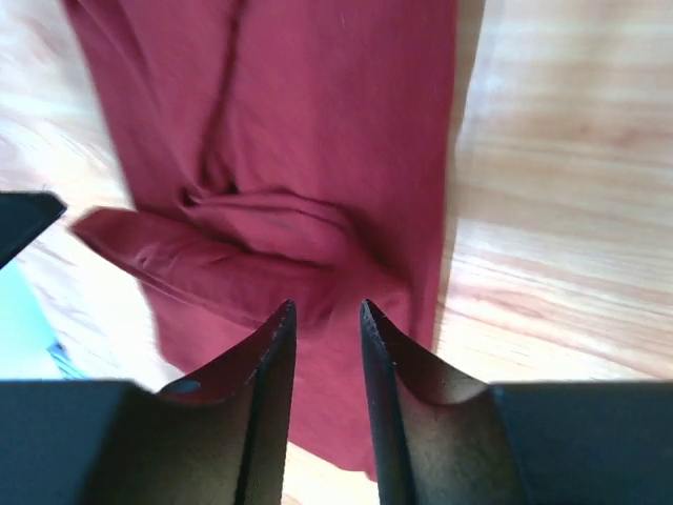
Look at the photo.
The folded sleeve near <263, 225> lies at a distance from point <486, 356> of about 12.3 cm.
Looking at point <116, 42> and point <493, 289>, what sits nearer the lens is point <493, 289>.
The folded sleeve near <263, 225> has a depth from the camera of 20.0 cm.
In camera coordinates, point <181, 488> has a depth of 4.3 cm.
